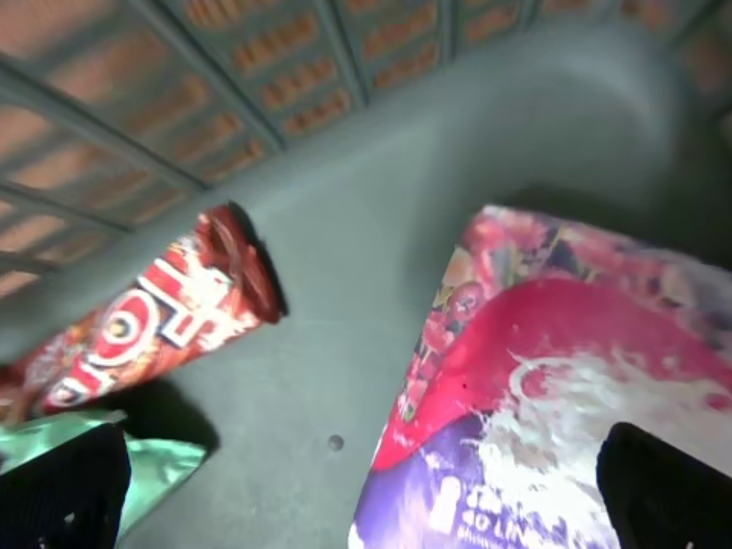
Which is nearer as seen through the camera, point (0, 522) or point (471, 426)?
point (0, 522)

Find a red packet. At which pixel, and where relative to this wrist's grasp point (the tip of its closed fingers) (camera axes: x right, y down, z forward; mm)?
(151,343), offset (-82, -7, 96)

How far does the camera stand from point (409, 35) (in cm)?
16.1

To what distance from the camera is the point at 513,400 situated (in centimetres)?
13.8

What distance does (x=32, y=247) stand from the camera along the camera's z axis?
0.177 metres

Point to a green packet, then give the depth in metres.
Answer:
(166, 456), 0.192 metres

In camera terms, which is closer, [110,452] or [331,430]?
[110,452]

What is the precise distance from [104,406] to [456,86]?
194 mm

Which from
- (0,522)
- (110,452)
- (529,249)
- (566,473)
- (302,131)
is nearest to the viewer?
(0,522)

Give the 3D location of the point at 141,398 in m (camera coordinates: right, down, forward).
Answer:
(-0.098, 0.054, 0.213)

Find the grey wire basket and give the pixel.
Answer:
(98, 92)

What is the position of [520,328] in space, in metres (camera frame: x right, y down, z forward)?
(0.045, 0.016, 0.143)

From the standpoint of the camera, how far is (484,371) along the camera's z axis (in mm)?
143

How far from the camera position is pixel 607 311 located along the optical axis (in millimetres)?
139

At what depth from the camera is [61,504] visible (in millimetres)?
76

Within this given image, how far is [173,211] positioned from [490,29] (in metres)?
0.140

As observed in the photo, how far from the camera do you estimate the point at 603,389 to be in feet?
0.435

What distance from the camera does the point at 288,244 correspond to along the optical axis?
0.679ft

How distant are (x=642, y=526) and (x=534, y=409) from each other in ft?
0.176

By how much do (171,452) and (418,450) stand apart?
105 mm
